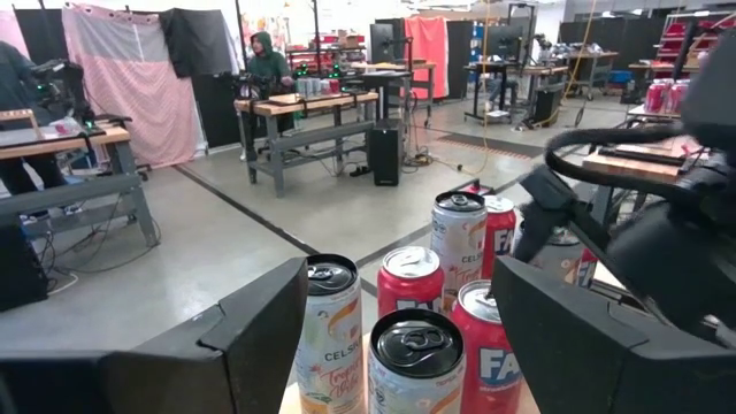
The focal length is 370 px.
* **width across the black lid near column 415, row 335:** 5.2 cm
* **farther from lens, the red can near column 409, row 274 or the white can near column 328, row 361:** the red can
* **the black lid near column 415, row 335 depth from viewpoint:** 21.9 cm
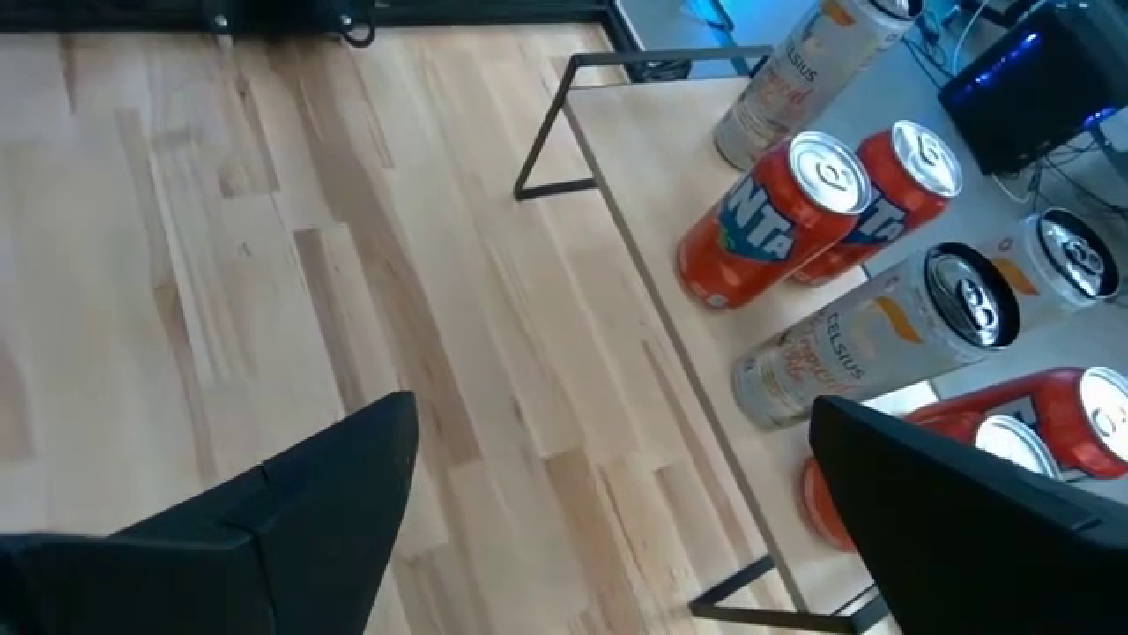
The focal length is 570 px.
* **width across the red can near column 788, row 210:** 6.0 cm
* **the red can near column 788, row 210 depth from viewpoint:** 30.8 cm
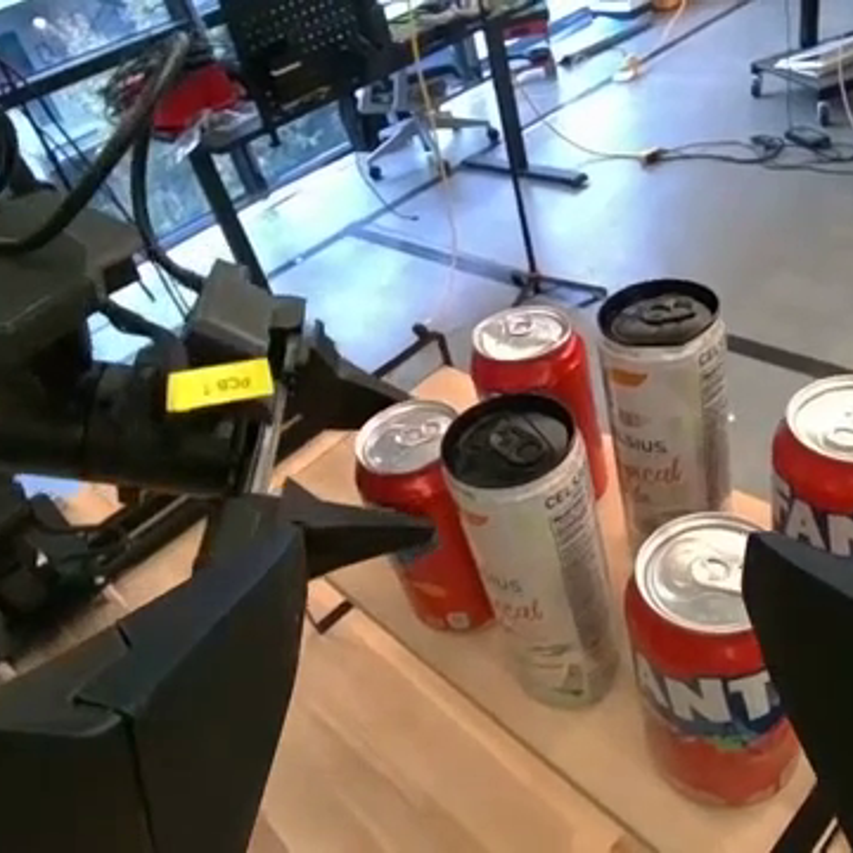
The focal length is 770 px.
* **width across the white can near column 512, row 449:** 5.2 cm
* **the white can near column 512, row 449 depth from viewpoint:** 29.9 cm
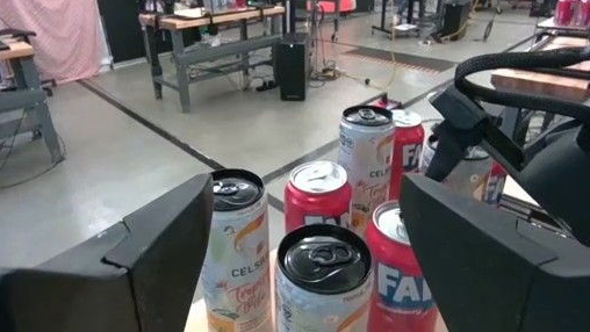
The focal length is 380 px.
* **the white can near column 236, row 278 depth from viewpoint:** 27.8 cm
